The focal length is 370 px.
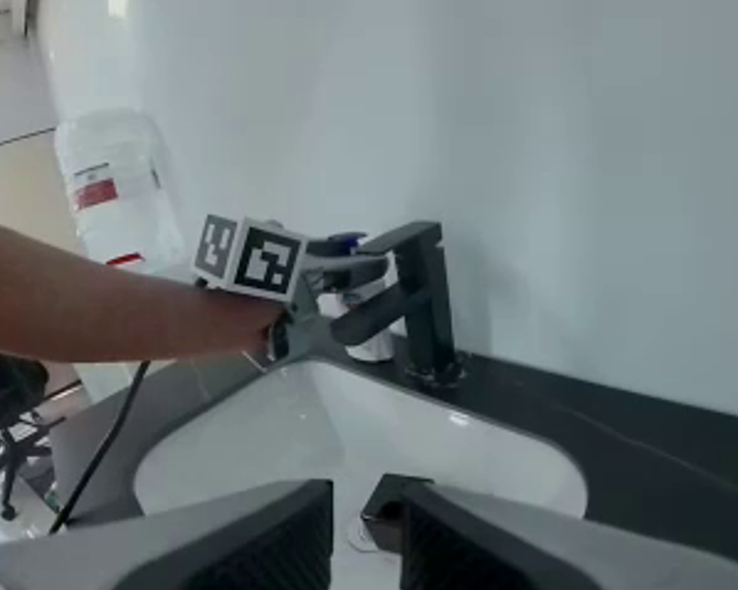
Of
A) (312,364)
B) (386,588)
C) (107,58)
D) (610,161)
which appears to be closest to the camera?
(610,161)

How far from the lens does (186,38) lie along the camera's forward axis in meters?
0.624

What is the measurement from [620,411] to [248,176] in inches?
26.22

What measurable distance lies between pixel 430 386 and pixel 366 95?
35.7 centimetres

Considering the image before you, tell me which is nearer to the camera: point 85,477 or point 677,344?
point 677,344

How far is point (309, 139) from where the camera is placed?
51.2cm

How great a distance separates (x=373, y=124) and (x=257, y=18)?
282 millimetres

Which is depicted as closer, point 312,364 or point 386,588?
point 386,588

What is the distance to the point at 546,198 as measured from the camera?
1.100 feet

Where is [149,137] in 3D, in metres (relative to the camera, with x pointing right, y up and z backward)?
(-0.601, 0.434, -0.890)

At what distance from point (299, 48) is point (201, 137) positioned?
367 millimetres

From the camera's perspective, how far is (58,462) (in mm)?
370

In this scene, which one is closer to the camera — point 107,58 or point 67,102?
point 107,58

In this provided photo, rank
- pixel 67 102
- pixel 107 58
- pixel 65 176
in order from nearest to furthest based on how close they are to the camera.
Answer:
1. pixel 65 176
2. pixel 107 58
3. pixel 67 102

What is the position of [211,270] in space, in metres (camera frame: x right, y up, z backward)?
(-0.140, 0.022, -0.315)

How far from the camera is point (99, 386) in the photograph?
1456 millimetres

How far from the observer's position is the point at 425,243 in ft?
1.220

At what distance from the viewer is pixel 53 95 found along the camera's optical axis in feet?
6.305

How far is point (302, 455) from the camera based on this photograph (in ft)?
1.608

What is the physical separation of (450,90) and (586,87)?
13.6cm

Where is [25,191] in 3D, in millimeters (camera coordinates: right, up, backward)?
(-2467, 749, -2062)

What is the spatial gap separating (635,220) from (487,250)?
156 mm

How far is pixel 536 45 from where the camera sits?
0.282 m
